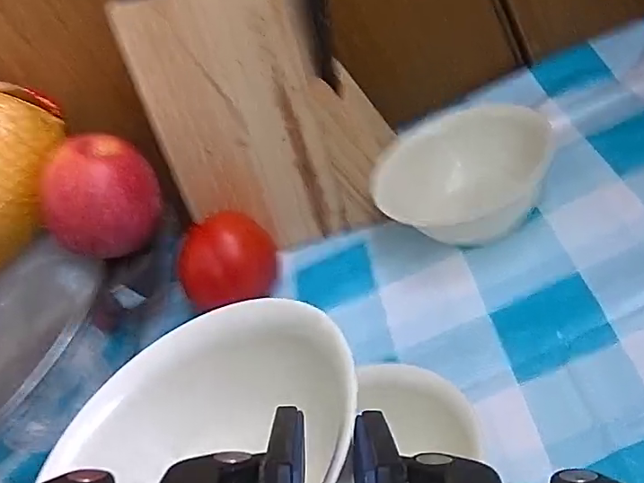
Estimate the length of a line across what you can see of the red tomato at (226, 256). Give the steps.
Physical span ≈ 6.8 cm
Opposite edges: (177, 269), (275, 245)
Span in pixels = √((275 - 177)² + (269 - 245)²) = 101 px
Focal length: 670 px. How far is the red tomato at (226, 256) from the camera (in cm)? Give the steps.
Depth = focal length · physical span / span in pixels = 670 · 6.8 / 101 = 45.1 cm
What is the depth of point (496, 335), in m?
0.347
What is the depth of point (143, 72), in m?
0.407
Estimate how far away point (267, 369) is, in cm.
17.6
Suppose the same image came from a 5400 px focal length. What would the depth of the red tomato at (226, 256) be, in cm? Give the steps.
Depth = focal length · physical span / span in pixels = 5400 · 6.8 / 101 = 363.6 cm
